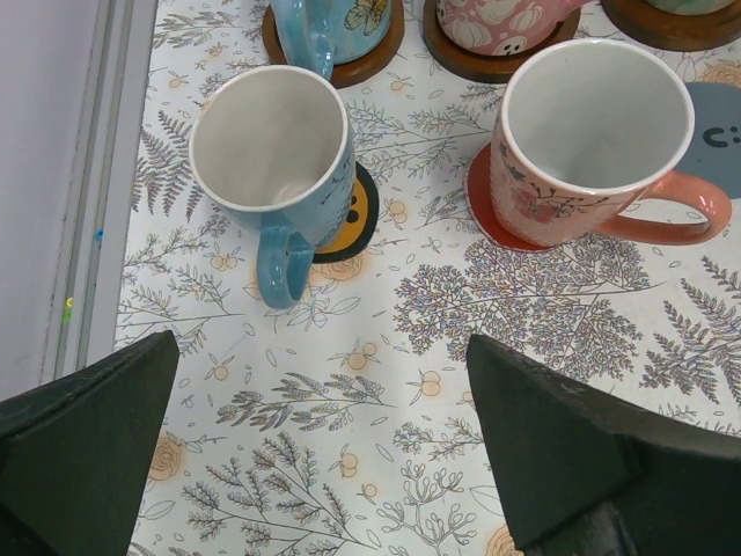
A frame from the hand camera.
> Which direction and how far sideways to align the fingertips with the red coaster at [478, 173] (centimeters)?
Right: 10.4 centimeters.
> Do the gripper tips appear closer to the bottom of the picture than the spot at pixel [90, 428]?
No.
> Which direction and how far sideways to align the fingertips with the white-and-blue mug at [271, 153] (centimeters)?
Left: 3.3 centimeters.
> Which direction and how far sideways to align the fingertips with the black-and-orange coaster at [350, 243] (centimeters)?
Right: 1.8 centimeters.
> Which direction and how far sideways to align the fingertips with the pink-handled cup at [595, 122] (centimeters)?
Right: 14.8 centimeters.
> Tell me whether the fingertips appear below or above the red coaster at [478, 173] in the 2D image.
Below.
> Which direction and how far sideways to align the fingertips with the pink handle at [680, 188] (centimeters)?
Right: 16.6 centimeters.
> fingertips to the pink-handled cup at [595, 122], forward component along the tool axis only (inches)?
6.2 inches.
